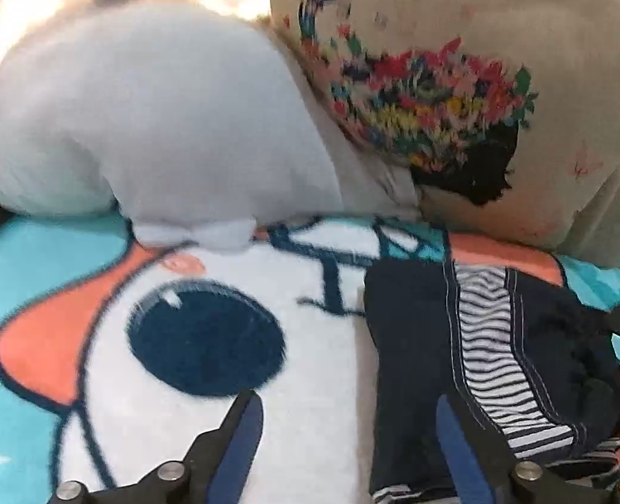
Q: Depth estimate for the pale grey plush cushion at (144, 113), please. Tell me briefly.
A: It's 24 centimetres away.
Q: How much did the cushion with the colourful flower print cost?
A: The photo doesn't show a price, so I can't tell what it cost.
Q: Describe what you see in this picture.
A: A folded dark garment with a black-and-white striped panel lies on a colourful cartoon blanket, with a pale cushion and a flower-printed one behind it and two gripper fingers in the foreground.
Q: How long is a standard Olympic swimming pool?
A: 50 metres
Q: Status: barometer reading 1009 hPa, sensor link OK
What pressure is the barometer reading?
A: The barometer is reading 1009 hPa.
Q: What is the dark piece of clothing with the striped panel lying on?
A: It is lying on a blanket with a cartoon design.
